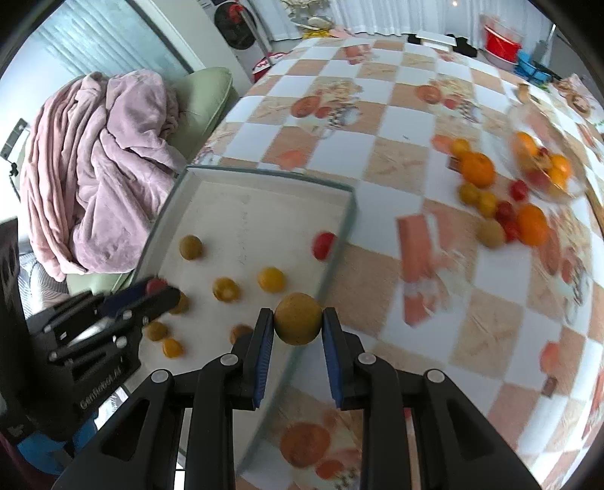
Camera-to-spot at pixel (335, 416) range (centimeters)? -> About 15.4 centimeters
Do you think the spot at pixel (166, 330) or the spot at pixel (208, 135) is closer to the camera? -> The spot at pixel (166, 330)
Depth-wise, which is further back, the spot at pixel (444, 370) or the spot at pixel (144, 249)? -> The spot at pixel (144, 249)
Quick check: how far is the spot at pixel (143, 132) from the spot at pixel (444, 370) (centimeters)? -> About 65.9 centimeters
